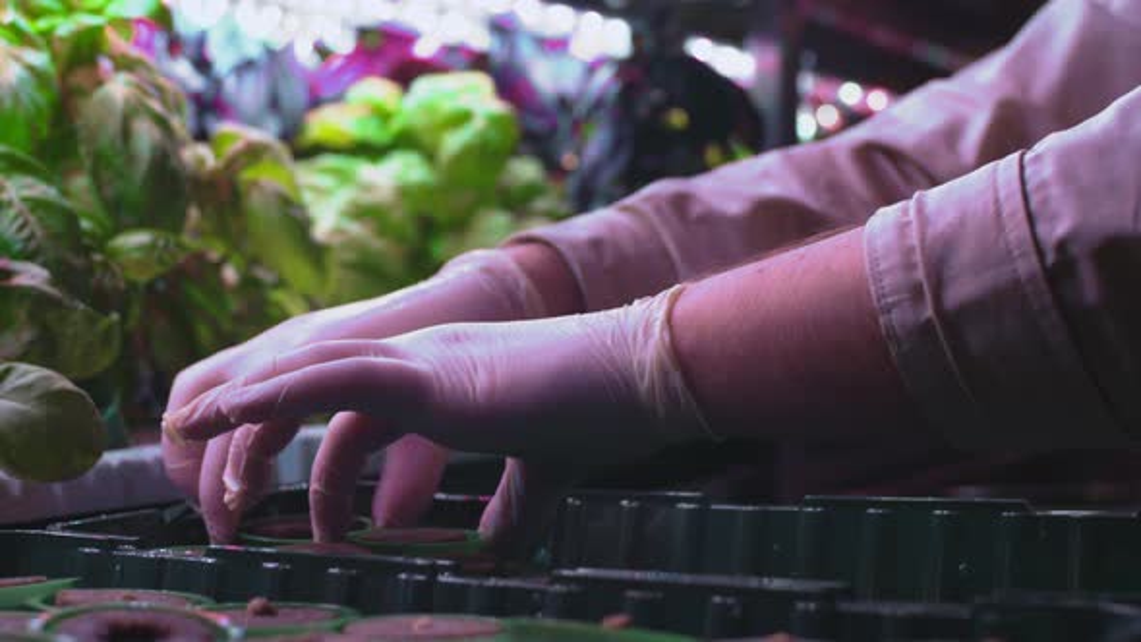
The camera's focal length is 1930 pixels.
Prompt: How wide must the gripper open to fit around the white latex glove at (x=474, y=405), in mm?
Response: Approximately 87 mm.

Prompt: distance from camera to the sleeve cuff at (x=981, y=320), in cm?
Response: Looks like 69.8 cm.

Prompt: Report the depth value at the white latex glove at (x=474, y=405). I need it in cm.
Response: Maybe 78.2 cm.

